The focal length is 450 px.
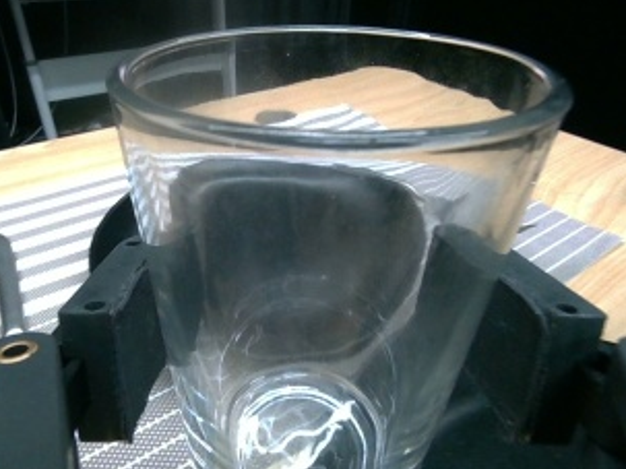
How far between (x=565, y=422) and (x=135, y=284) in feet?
0.24

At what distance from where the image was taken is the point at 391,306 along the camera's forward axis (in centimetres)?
6.3

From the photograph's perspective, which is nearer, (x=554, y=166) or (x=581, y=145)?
(x=554, y=166)

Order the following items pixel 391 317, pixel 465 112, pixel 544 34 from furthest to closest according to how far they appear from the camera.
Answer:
pixel 544 34
pixel 465 112
pixel 391 317

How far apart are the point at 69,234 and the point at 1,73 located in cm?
168.9

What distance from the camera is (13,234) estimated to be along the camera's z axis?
0.29 meters

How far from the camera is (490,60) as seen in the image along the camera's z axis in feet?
0.28

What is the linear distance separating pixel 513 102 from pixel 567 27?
1358mm

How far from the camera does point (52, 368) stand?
0.06 metres

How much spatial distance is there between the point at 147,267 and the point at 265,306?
29mm

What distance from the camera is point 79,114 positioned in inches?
73.44

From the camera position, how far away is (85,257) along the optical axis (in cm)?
28.0

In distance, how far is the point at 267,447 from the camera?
0.256 ft

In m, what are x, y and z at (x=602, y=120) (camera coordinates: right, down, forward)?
(0.706, -0.280, 1.184)

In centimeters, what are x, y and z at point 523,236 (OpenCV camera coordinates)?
(14.9, 0.2, 33.7)

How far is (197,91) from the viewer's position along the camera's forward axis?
0.09 m

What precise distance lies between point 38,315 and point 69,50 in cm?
178.2

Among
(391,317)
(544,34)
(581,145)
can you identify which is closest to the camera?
(391,317)

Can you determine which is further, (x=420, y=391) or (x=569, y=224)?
(x=569, y=224)

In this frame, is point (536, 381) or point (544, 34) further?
point (544, 34)

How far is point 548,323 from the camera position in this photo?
0.236ft

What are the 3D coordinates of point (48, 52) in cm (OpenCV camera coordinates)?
(-100.7, -69.5, 159.8)

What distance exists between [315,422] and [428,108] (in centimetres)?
6.8
